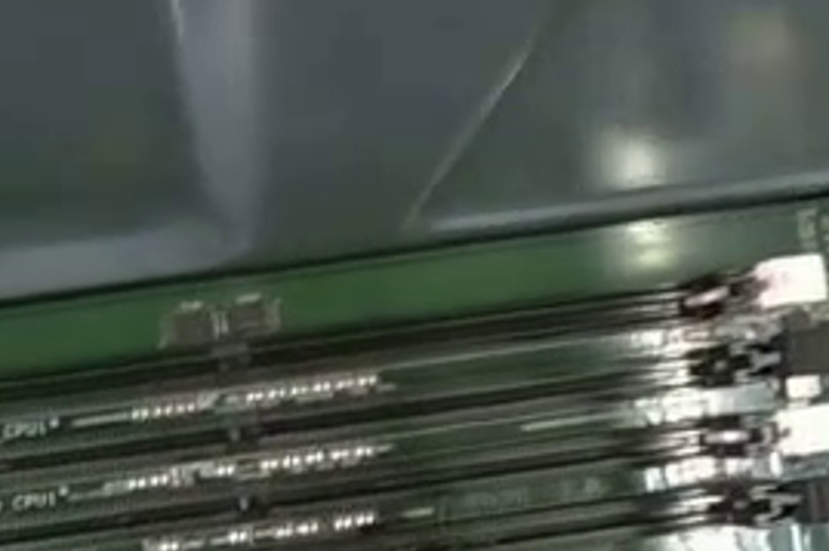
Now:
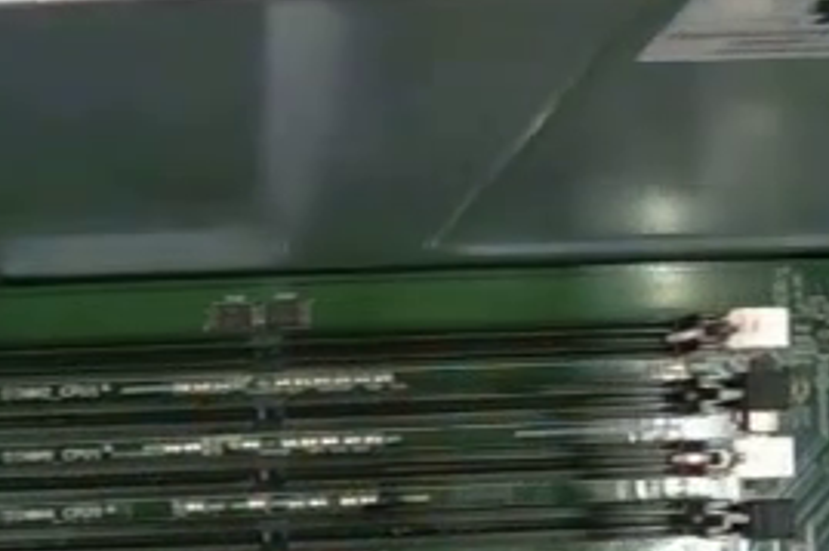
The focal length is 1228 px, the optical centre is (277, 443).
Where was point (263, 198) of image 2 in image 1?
[203, 181]
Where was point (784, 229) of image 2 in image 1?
[812, 163]
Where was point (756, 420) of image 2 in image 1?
[795, 385]
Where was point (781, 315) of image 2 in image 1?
[814, 263]
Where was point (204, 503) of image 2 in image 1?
[180, 541]
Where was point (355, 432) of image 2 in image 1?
[343, 444]
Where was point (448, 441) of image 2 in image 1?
[449, 444]
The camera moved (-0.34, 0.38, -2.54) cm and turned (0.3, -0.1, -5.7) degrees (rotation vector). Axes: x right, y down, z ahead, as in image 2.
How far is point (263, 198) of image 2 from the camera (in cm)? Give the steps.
Same point in image 1: (203, 181)
Lens distortion: small
With the camera's turn undone = (203, 181) rotated by (-0.3, 0.1, 5.7) degrees = (231, 182)
Parallax in x = 231 - 263 = -32 px
Pixels from centre = 231 - 277 = -46 px
Depth = (focal length * move right - pixels from centre * move ahead) / parallax = (1228 * (-0.34) - (-46) * (-2.54)) / (-32) = (-417.52 - 116.84) / (-32) = -534.36 / (-32) = 16.7 cm
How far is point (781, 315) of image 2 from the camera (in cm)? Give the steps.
Same point in image 1: (814, 263)
Lens distortion: small
With the camera's turn undone = (814, 263) rotated by (-0.3, 0.1, 5.7) degrees = (831, 324)
Parallax in x = 831 - 781 = 50 px
Pixels from centre = 831 - 277 = 554 px
Depth = (focal length * move right - pixels from centre * move ahead) / parallax = (1228 * (-0.34) - 554 * (-2.54)) / 50 = (-417.52 - (-1407.16)) / 50 = 989.64 / 50 = 19.8 cm
